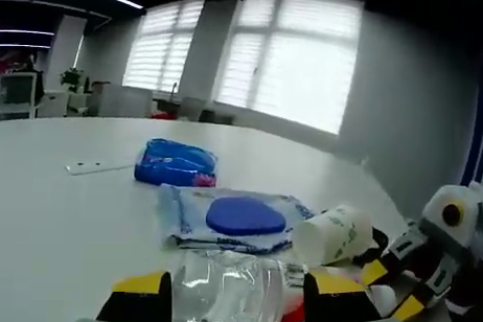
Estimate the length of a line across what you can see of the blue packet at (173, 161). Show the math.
Real size: about 13.0 cm
Edges: (137, 161), (216, 163)
Size in the image = sqrt((216 - 137)^2 + (163 - 161)^2) = 79 px
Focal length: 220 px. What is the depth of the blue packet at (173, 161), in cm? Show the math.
Distance from the camera = focal length * real size / size in the image = 220 * 13.0 / 79 = 36.2 cm
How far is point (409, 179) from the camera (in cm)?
179.0
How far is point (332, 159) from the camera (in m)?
1.318
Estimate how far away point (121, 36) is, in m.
3.577
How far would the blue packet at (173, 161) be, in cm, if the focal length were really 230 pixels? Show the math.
Distance from the camera = focal length * real size / size in the image = 230 * 13.0 / 79 = 37.8 cm
